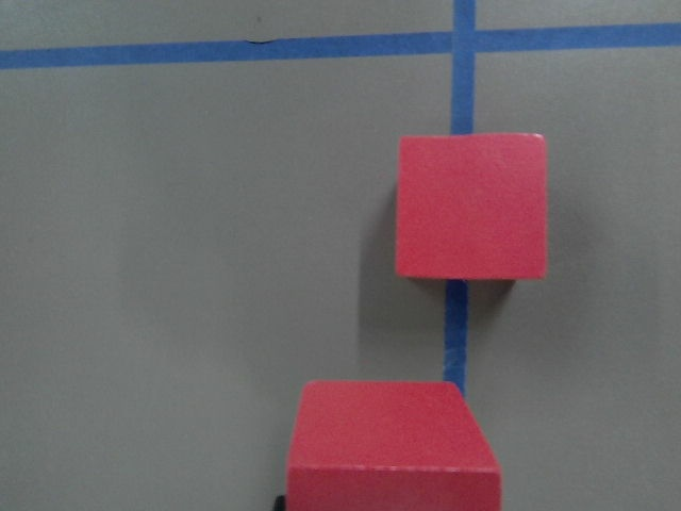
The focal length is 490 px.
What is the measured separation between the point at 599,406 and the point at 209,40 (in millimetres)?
247

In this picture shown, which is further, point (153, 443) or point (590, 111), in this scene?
point (153, 443)

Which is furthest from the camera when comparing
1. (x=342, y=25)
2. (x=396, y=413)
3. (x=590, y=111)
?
(x=342, y=25)

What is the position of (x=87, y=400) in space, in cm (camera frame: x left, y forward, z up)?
(12.9, 25.0, -7.5)

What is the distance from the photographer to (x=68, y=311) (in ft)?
0.832

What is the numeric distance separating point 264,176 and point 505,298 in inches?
4.93

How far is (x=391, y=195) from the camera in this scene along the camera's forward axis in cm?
22.6

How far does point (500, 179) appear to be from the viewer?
0.174 metres

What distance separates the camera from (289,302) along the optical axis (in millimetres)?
233

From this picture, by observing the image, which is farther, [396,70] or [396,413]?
[396,70]

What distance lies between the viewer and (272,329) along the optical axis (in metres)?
0.234

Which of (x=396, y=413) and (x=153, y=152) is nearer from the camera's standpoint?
(x=396, y=413)

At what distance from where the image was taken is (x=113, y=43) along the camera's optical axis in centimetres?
25.4

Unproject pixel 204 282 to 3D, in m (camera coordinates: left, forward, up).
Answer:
(0.067, 0.241, -0.014)

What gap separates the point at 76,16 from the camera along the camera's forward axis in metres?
0.258

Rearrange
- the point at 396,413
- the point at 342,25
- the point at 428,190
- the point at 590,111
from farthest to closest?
1. the point at 342,25
2. the point at 590,111
3. the point at 428,190
4. the point at 396,413

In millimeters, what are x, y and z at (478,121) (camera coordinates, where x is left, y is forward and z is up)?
(-62, 220, 59)

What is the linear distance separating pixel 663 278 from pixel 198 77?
0.759 feet

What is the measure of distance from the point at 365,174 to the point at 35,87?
7.28 inches

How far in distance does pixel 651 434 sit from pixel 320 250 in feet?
0.528

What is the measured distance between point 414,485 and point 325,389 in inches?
2.22

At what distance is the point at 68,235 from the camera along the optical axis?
25.5cm

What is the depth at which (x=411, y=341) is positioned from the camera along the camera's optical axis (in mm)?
222
